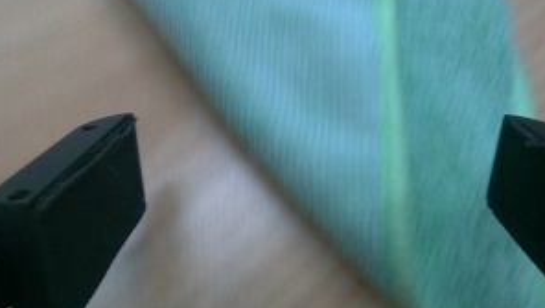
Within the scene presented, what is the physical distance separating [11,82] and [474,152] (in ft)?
0.499

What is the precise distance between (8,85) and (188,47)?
6.0 centimetres

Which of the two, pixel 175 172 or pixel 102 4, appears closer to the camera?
pixel 175 172

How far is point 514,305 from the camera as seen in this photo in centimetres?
10.6

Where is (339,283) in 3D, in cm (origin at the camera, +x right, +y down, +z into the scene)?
(1.9, 3.6, 11.2)

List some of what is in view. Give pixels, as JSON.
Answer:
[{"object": "brighter green stitched hem", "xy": [393, 130]}]

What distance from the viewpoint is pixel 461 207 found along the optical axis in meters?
0.115

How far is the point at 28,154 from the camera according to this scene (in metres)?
0.125

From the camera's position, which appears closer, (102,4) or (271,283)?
(271,283)

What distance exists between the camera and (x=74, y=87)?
0.440 feet

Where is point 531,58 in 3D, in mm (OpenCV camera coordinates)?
(97, -36, 144)

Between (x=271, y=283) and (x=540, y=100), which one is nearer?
(x=271, y=283)

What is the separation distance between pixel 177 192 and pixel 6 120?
0.060 metres

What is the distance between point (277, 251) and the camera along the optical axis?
11.5 centimetres

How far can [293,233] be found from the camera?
11.7cm

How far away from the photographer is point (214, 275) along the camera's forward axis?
0.370ft

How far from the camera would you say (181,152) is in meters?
0.126

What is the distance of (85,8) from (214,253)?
4.00 inches
